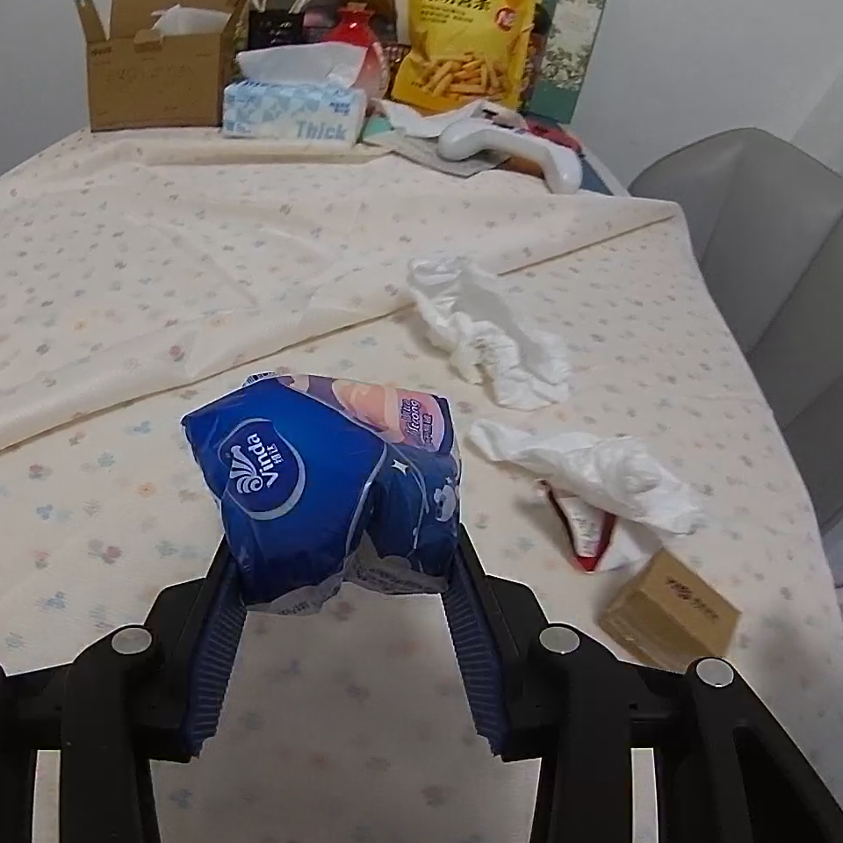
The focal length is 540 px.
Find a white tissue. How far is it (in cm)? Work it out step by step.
Location: (462, 302)
Endpoints: (412, 261), (556, 402)
Size in the image = sqrt((556 - 412)^2 + (402 - 261)^2) = 202 px
Physical size: about 10.5 cm
Distance = focal length * physical size / size in the image = 540 * 10.5 / 202 = 28.1 cm
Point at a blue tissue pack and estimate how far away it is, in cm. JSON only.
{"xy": [335, 480], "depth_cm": 10.3}
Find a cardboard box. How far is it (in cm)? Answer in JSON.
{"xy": [149, 76], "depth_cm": 49.6}
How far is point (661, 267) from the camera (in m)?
0.42
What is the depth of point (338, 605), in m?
0.18
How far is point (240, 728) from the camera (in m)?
0.15
